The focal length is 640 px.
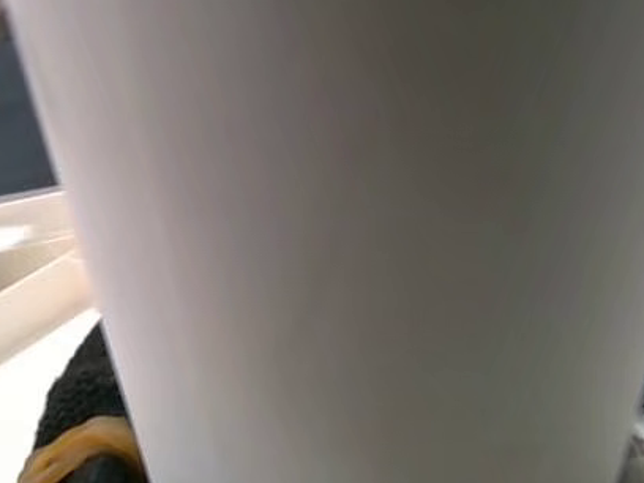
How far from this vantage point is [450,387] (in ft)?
0.179

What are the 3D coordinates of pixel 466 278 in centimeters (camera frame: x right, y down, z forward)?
(1.1, 0.3, 4.8)

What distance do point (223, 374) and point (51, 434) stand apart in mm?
27

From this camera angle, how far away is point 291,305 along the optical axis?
0.050m

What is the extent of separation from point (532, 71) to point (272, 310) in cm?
2.6

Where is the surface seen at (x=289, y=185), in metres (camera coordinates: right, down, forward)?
(-0.002, -0.004, 0.044)

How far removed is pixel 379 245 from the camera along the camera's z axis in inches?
1.82

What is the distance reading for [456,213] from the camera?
45 millimetres

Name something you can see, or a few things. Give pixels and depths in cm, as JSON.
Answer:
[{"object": "leg", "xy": [357, 131], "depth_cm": 4.2}]

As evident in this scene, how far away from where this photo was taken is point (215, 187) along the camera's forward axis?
0.045 m

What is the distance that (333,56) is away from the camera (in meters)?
0.040

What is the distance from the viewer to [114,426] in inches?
2.67

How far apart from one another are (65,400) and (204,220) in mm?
38

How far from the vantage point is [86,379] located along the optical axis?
0.239 feet
